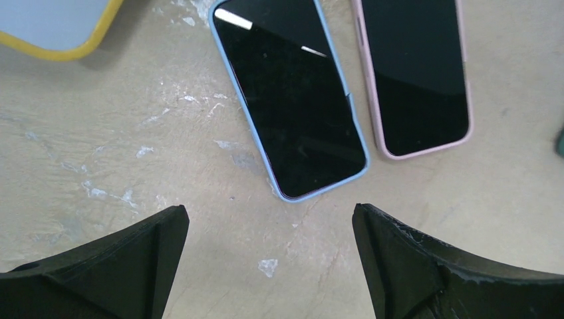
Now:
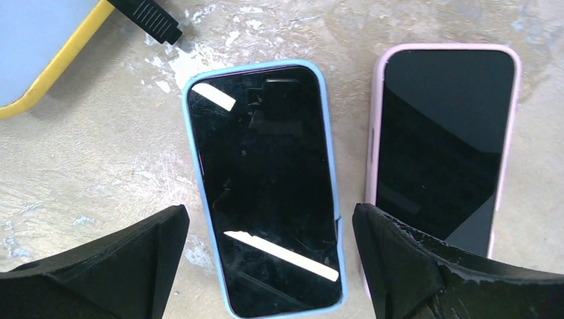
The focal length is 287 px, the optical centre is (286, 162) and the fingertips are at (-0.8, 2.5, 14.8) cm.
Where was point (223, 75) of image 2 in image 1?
out of view
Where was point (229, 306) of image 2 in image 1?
[279, 190]
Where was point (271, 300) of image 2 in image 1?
[311, 177]
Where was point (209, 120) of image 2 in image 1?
[233, 35]
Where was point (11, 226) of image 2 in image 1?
[86, 169]
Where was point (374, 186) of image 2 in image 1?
[370, 62]
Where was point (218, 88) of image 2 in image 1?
[235, 8]
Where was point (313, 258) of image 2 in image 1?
[336, 133]
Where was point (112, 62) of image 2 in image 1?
[145, 9]
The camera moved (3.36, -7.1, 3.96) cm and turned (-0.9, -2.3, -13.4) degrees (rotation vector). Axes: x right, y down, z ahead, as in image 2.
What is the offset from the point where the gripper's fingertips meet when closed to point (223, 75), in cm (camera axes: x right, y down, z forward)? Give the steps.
Same point in image 1: out of view, so can't triangulate
Depth by eye ≈ 14.5 cm
Right of the camera = (x - centre x) · depth / focal length = (223 - 286) · 14.5 / 287 = -3.2 cm
Down from the camera = (y - centre y) · depth / focal length = (75 - 162) · 14.5 / 287 = -4.4 cm
From the fingertips = (right, down, depth) - fingertips = (-3.2, -4.4, 14.5) - (-0.8, 2.5, 14.8) = (-2.4, -6.9, -0.3) cm
If I closed now, would that point be between the fingertips? no
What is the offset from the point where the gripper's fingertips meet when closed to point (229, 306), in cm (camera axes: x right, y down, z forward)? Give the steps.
Same point in image 1: (279, 190)
Lens distortion: small
Without the rotation = (279, 190) rotated by (0.9, 2.3, 13.4) degrees = (285, 184)
Disparity in y = 184 - 306 = -122 px
Pixels from centre = 184 - 162 = 22 px
Depth = (focal length · move down - pixels from centre · move ahead) / disparity = (287 · (-7.1) - 22 · 3.96) / (-122) = (-2037.7 - 87.12) / (-122) = -2124.82 / (-122) = 17.4 cm
Right of the camera = (x - centre x) · depth / focal length = (229 - 286) · 17.4 / 287 = -3.5 cm
Down from the camera = (y - centre y) · depth / focal length = (306 - 162) · 17.4 / 287 = 8.7 cm
From the fingertips = (right, down, depth) - fingertips = (-3.5, 8.7, 17.4) - (-0.8, 2.5, 14.8) = (-2.7, 6.2, 2.6) cm
If I closed now, would that point be between the fingertips? no
